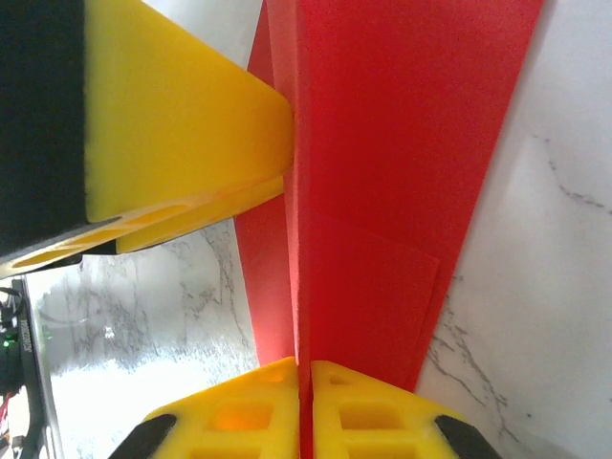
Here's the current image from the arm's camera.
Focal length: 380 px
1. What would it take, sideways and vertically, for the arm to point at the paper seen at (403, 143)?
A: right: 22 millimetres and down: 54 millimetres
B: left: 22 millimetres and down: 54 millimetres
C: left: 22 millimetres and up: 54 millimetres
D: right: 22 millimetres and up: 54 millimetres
D
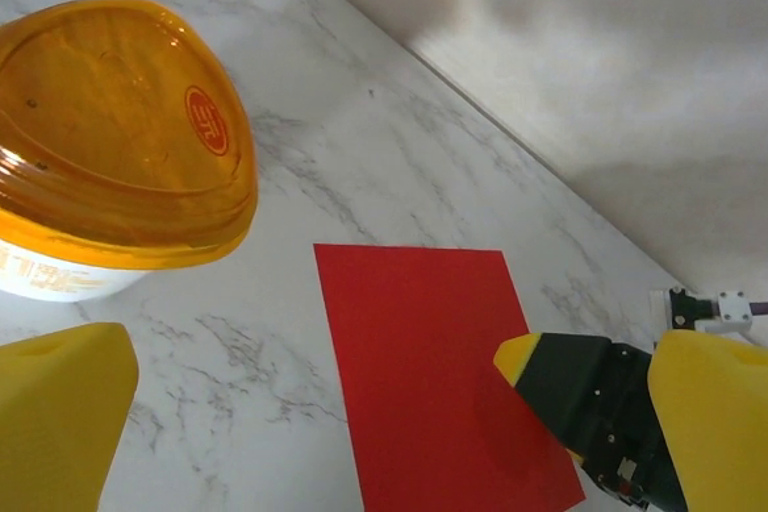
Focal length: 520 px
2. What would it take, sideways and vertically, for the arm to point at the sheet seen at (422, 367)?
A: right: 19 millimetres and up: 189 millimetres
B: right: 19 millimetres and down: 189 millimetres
B
